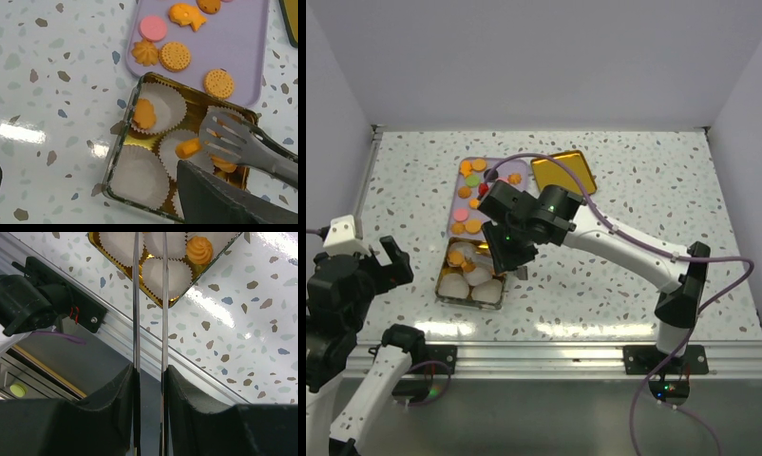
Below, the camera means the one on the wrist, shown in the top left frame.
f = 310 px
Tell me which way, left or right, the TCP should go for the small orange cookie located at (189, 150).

I'm going with right.

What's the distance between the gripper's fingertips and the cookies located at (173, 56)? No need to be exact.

0.35 metres in a straight line.

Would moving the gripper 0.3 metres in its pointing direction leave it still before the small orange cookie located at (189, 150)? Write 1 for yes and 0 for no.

0

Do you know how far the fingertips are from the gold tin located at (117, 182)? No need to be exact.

Approximately 0.26 metres.

